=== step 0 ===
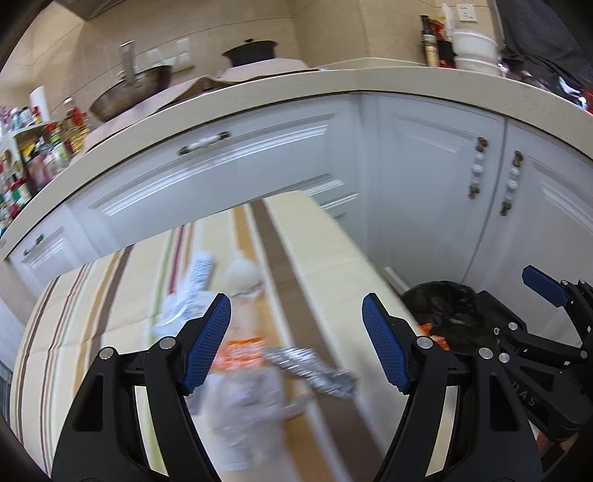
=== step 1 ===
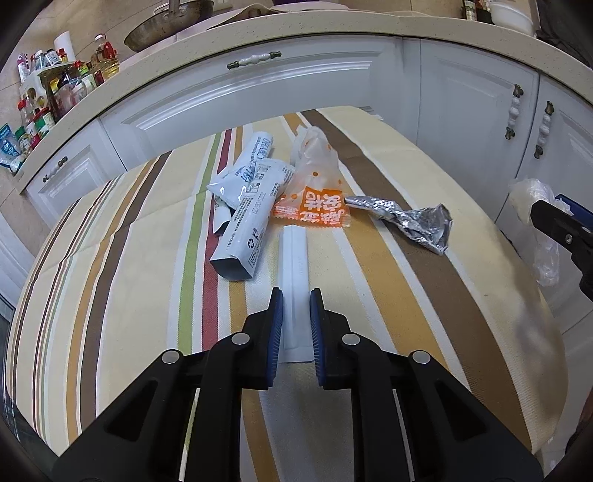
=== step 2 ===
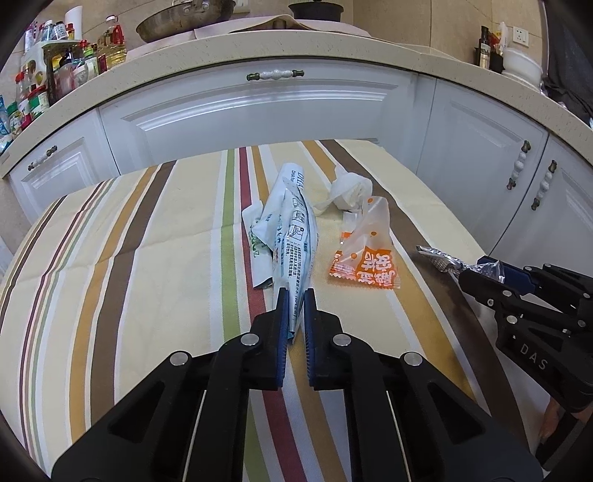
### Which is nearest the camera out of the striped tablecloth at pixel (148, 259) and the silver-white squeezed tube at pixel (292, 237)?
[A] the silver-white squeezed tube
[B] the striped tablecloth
[A] the silver-white squeezed tube

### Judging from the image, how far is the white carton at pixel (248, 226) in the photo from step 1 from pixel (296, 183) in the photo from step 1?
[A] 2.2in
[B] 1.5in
[A] 2.2in

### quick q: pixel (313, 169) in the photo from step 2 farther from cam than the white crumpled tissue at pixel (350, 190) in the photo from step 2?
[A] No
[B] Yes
[B] Yes

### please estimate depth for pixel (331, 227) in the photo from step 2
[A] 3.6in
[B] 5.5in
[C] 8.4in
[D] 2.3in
[C] 8.4in

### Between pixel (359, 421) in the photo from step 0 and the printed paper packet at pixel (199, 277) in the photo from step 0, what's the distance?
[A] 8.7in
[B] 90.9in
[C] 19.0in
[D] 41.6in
[A] 8.7in

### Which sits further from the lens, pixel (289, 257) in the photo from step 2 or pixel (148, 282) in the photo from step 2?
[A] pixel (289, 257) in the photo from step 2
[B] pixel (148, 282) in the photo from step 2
[B] pixel (148, 282) in the photo from step 2

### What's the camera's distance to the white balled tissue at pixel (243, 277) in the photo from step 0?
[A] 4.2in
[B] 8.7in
[B] 8.7in

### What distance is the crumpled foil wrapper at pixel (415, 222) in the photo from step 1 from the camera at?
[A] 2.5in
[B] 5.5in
[B] 5.5in

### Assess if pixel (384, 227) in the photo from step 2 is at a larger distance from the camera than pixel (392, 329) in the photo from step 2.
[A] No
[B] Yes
[B] Yes

